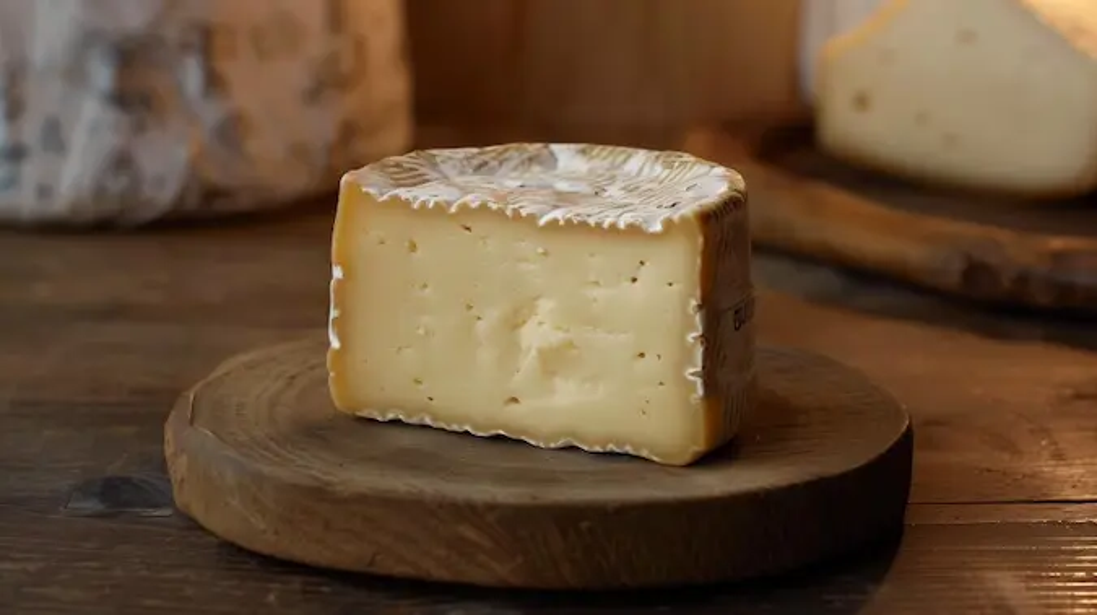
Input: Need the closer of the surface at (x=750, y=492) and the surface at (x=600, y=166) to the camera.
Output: the surface at (x=750, y=492)
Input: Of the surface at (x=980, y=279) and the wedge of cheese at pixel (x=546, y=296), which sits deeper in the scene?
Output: the surface at (x=980, y=279)
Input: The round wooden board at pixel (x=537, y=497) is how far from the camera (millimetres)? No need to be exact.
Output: about 614 millimetres
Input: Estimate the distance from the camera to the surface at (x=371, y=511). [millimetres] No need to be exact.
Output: about 618 millimetres
